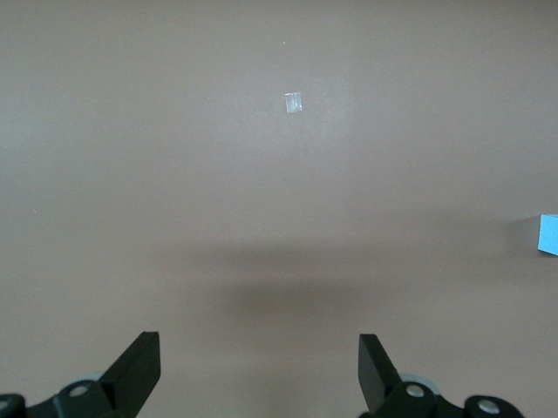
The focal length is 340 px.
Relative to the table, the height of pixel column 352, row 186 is 0 mm.
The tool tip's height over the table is 407 mm.
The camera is 561 mm above the table.
